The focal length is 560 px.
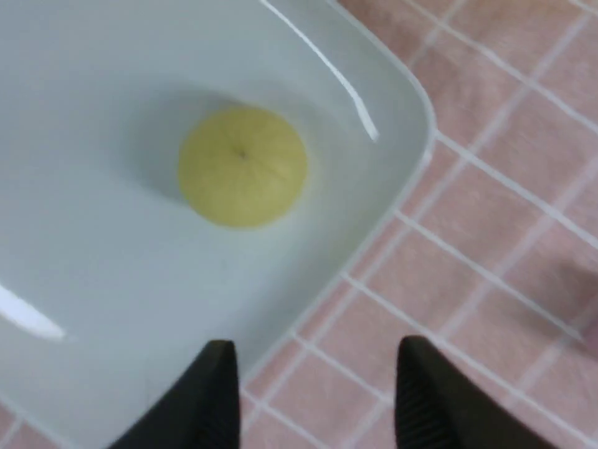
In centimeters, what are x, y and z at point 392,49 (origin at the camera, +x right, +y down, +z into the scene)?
(4.1, -7.8, 25.3)

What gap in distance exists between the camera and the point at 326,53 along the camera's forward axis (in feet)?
0.796

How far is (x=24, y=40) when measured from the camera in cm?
26.1

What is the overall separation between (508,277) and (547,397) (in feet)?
0.203

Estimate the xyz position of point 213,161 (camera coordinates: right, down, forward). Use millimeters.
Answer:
(-33, -25, 220)

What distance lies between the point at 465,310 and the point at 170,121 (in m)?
0.164

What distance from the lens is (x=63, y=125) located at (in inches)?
10.48

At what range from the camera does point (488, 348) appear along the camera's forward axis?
26.9 centimetres

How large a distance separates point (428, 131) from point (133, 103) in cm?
13.4

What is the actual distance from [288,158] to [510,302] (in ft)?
0.413

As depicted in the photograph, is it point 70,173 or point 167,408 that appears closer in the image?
point 167,408

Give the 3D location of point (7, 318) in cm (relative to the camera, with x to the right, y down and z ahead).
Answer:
(-14.6, 4.7, 28.2)

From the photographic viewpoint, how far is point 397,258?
0.877ft

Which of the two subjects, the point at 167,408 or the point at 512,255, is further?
the point at 512,255

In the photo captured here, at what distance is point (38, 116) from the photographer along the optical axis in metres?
0.266

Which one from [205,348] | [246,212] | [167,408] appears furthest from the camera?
[246,212]

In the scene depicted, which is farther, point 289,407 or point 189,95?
point 289,407

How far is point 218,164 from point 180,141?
5.0 centimetres

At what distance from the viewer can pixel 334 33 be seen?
23.5 centimetres

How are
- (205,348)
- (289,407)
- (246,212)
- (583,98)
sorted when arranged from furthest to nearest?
(289,407) → (583,98) → (246,212) → (205,348)

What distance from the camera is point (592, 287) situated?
26.2 centimetres

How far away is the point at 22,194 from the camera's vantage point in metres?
0.273

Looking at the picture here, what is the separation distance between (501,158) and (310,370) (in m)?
0.134
